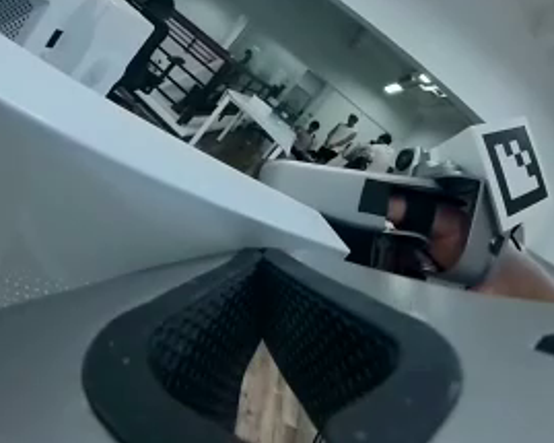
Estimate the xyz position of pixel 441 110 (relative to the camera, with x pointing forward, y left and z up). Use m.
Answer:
(4.042, -2.428, 1.453)

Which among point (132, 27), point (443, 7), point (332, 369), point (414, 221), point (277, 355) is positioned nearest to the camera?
point (332, 369)

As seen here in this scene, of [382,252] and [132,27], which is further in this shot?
[132,27]

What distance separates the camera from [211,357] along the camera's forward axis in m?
0.096

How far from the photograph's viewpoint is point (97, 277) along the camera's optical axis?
10.2cm

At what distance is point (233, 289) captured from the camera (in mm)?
100

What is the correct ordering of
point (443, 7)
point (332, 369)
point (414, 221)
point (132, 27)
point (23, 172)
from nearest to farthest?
point (23, 172), point (332, 369), point (414, 221), point (132, 27), point (443, 7)

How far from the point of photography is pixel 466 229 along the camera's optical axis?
0.612 ft

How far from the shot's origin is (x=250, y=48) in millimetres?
3923

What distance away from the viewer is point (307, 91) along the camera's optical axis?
4.281m

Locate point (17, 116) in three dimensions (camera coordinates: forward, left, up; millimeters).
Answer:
(58, 62, 20)

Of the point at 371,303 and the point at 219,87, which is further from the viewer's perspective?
the point at 219,87

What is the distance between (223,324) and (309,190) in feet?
0.346

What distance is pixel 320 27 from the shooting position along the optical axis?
3672 mm

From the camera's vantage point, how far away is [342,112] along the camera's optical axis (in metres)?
4.333

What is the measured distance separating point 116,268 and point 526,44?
12.926 ft

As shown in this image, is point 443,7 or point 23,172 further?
point 443,7

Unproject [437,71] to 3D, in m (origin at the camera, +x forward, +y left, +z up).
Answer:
(2.702, -1.674, 1.401)

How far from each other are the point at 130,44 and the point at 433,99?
15.623 feet

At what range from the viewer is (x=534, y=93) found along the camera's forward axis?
2675 mm

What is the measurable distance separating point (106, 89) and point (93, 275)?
0.331 meters

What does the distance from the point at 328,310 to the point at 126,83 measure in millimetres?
2359

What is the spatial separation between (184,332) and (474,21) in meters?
3.632
